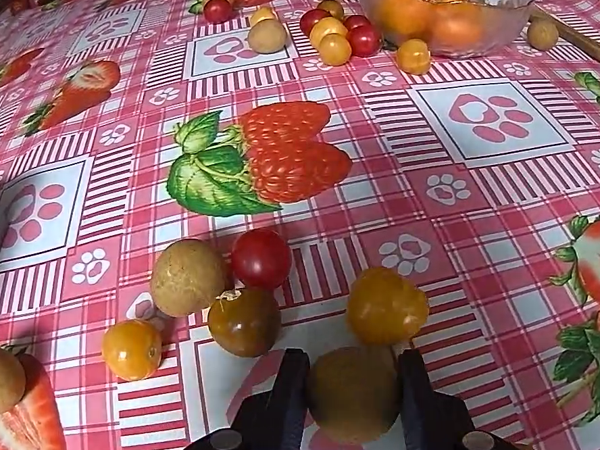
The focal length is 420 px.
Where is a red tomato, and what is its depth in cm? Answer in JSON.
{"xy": [261, 258], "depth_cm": 13.6}
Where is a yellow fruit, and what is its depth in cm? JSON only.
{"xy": [268, 35], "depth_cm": 23.6}
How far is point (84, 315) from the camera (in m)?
0.139
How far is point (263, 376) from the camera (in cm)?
12.8
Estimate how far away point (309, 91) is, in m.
0.222
